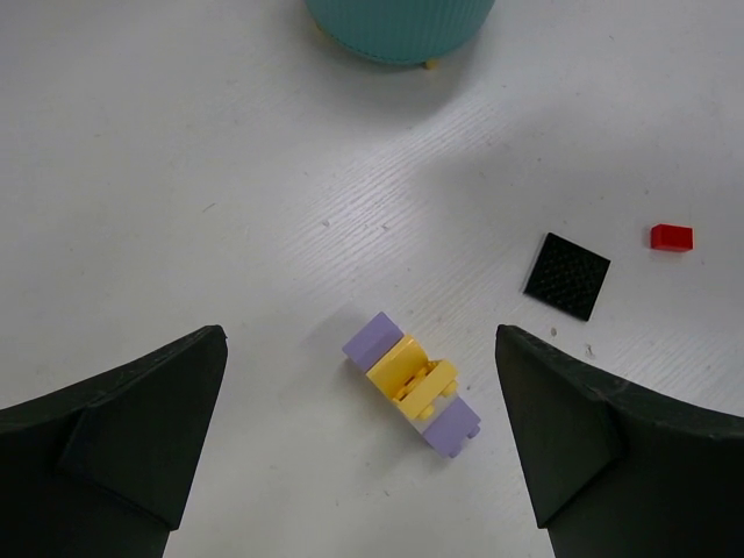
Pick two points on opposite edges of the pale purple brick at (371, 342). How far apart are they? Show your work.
True size ≈ 3.1 cm
Edges: (353, 361), (392, 322)
Apparent size = √((392 - 353)² + (361 - 322)²) = 55 px
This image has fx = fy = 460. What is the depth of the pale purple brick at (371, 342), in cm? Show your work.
Distance = focal length · true size / apparent size = 460 · 3.1 / 55 = 25.9 cm
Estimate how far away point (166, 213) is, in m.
0.313
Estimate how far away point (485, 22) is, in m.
0.353
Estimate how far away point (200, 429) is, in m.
0.132
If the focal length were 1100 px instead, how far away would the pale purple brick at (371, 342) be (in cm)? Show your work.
Distance = focal length · true size / apparent size = 1100 · 3.1 / 55 = 62.0 cm
